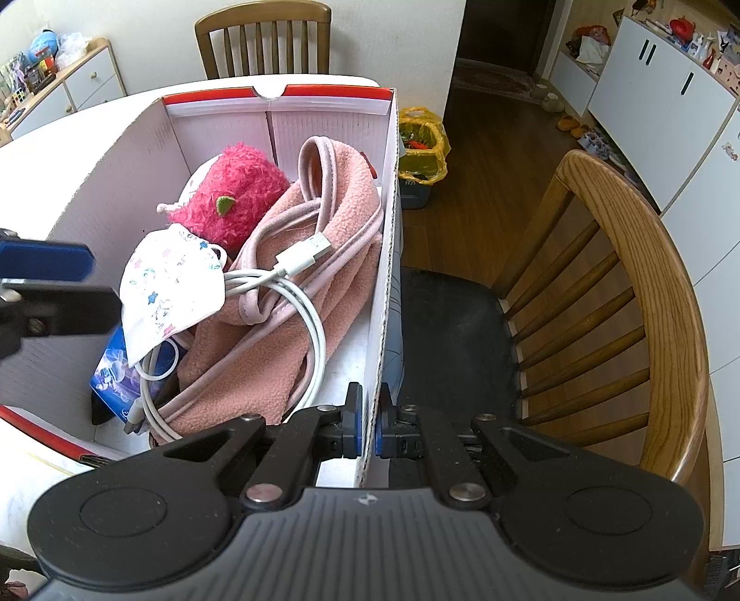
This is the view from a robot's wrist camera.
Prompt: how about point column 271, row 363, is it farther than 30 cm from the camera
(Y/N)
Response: N.

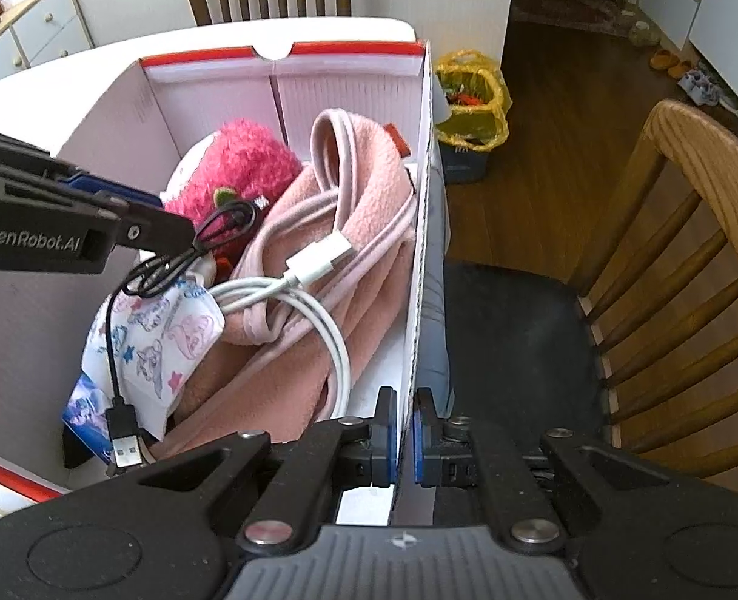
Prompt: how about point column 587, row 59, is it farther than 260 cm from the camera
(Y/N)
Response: N.

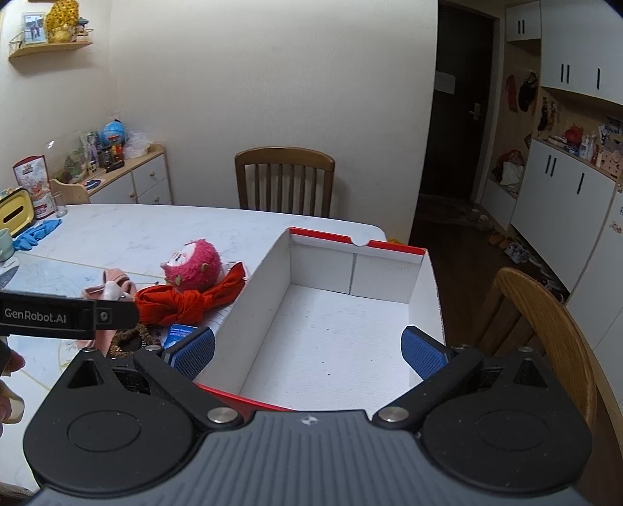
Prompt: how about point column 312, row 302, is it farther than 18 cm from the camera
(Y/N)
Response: Y.

